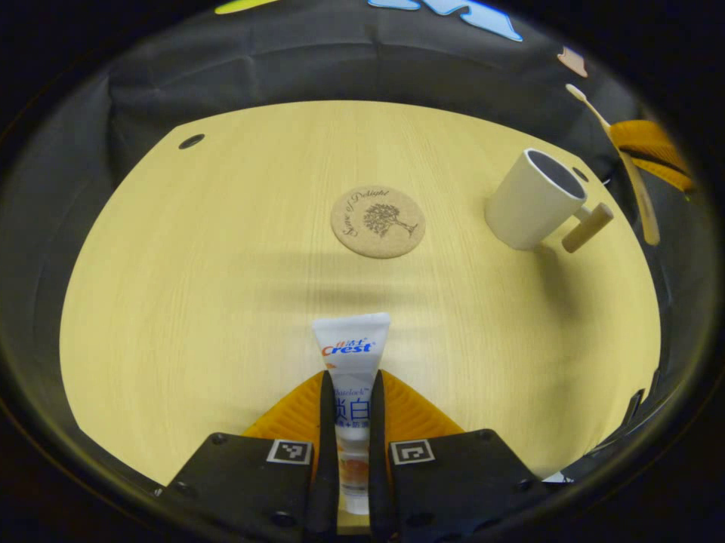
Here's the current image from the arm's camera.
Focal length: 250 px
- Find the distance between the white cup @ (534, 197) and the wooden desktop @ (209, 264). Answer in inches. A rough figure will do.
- ~13 in
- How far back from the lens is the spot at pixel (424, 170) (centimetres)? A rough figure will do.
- ~29 cm
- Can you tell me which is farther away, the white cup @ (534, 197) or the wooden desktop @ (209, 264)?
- the wooden desktop
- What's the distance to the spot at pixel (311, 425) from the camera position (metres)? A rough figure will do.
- ~0.08 m
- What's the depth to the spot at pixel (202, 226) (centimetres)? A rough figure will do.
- ~23 cm
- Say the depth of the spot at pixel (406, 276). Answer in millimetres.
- ~221 mm
